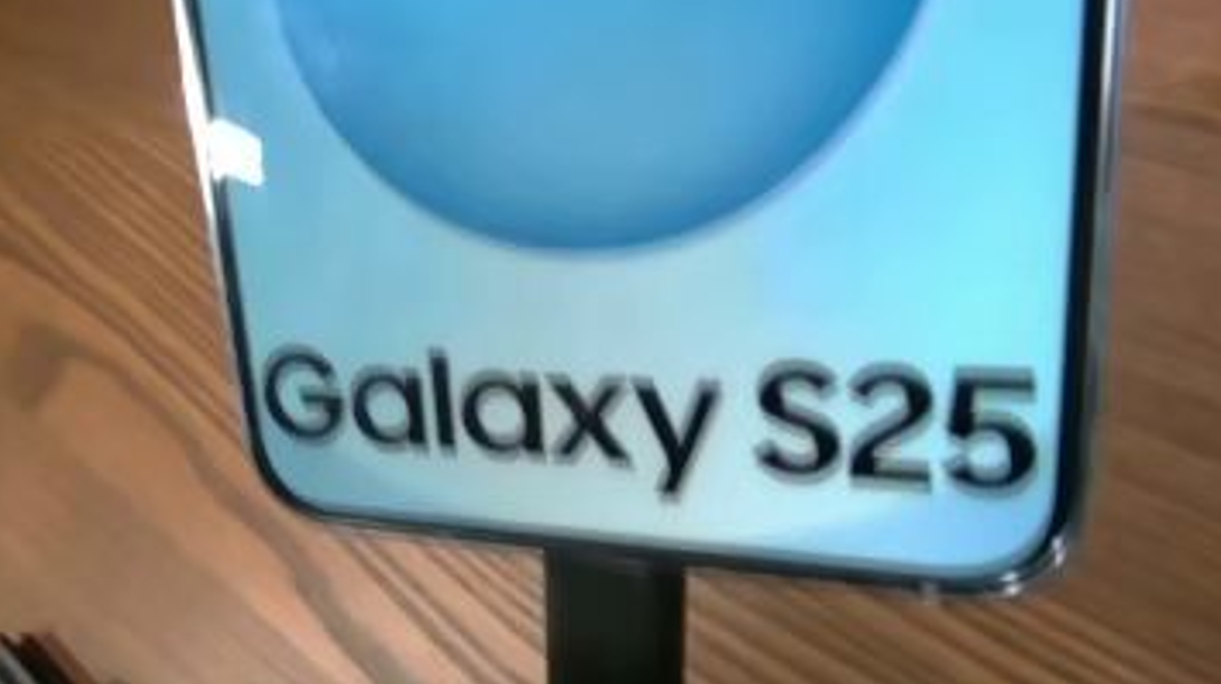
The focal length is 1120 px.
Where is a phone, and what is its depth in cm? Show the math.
Position in the image: (648, 15)
Endpoints: (204, 171), (1109, 171)
Span in pixels = 1109 - 204 = 905 px
True span: about 6.9 cm
Depth = focal length * true span / span in pixels = 1120 * 6.9 / 905 = 8.5 cm
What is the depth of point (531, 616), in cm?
36.0
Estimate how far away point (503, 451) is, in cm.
9.2
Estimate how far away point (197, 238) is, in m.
0.503
